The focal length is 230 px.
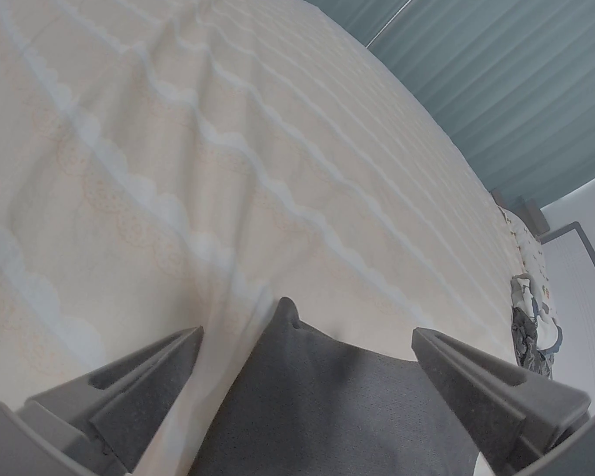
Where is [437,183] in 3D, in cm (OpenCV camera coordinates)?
(29.6, -11.2, 42.0)

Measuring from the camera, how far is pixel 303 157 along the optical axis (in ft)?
0.656

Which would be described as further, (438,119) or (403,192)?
(438,119)

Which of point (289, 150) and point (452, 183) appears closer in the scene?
point (289, 150)

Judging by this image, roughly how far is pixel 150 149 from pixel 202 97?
73 millimetres

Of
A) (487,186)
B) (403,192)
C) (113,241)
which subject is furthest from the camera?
(487,186)

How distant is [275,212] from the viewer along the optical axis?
157 mm

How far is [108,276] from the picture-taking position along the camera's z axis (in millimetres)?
88

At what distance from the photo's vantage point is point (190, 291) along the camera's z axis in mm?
108

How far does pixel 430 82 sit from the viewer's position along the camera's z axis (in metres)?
1.030

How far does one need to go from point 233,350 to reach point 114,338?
5.8 centimetres

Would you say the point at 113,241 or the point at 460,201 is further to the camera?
the point at 460,201

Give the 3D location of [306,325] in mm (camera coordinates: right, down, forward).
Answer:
(5, 54, 135)

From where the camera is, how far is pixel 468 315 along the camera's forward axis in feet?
0.901

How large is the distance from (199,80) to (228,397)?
231 millimetres

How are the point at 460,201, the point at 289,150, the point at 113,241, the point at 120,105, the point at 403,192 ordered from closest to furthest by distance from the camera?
1. the point at 113,241
2. the point at 120,105
3. the point at 289,150
4. the point at 403,192
5. the point at 460,201

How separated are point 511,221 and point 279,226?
1.496 m

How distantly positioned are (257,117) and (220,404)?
212 millimetres

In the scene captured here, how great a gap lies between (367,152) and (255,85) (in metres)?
0.166

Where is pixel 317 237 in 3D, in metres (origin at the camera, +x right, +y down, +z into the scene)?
(0.015, 0.000, 0.171)

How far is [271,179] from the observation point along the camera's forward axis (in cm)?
16.7

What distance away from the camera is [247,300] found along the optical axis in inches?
4.86

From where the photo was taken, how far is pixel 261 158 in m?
0.170
